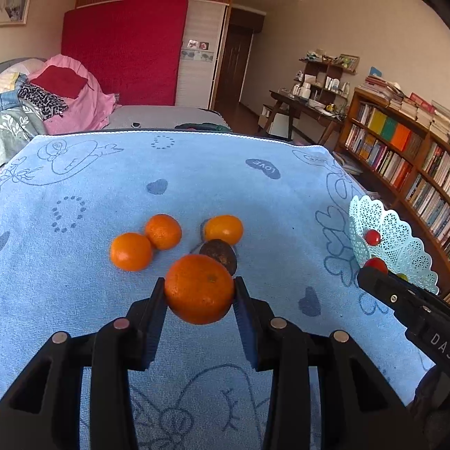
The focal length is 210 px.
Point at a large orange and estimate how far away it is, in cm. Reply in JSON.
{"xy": [199, 289], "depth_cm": 9.7}
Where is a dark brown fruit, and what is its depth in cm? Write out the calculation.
Pixel: (216, 249)
Edge pixels: (205, 242), (237, 264)
Size in the image = sqrt((237 - 205)**2 + (264 - 242)**2) = 39 px
Actual size ~ 3.9 cm
Distance from the camera = focal length * actual size / size in the image = 210 * 3.9 / 39 = 21.0 cm
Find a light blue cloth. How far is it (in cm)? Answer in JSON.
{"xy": [29, 271], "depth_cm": 16.9}
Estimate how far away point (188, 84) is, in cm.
266.6
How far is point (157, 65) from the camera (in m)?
2.181
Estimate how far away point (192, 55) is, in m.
2.396
